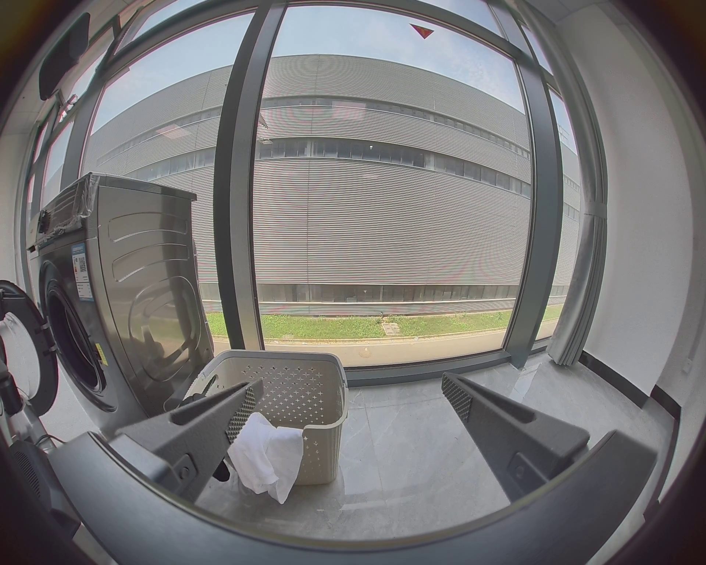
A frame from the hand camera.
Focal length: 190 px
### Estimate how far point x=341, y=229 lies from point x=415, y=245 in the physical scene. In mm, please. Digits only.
299

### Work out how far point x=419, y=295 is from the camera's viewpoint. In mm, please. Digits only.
811

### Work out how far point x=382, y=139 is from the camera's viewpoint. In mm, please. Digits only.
610

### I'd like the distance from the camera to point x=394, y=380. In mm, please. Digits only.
823

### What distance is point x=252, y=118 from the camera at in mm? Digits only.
512

